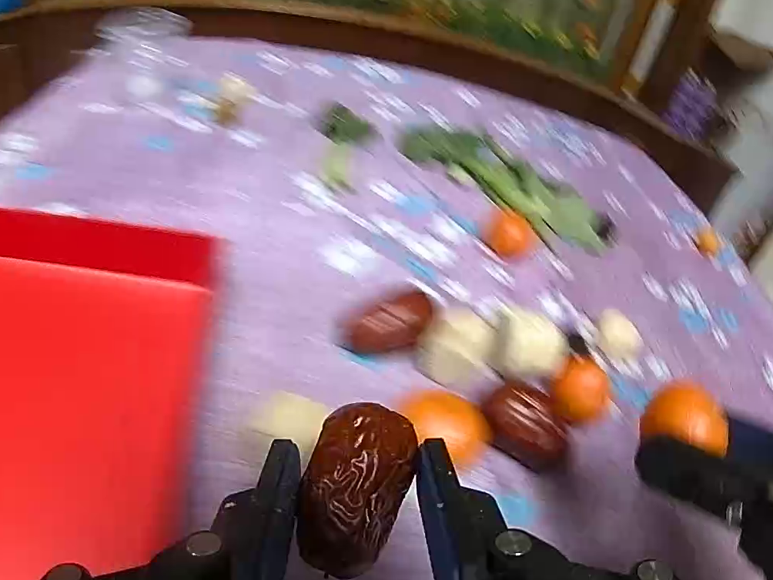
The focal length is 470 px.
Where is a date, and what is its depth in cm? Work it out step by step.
Position in the image: (355, 489)
Edges: (304, 471), (399, 508)
Size in the image = sqrt((399 - 304)**2 + (508 - 471)**2) = 102 px
Physical size ~ 2.5 cm
Depth = focal length * physical size / size in the image = 470 * 2.5 / 102 = 11.5 cm
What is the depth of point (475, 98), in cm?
59.4
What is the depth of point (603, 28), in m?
1.14
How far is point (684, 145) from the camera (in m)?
1.19
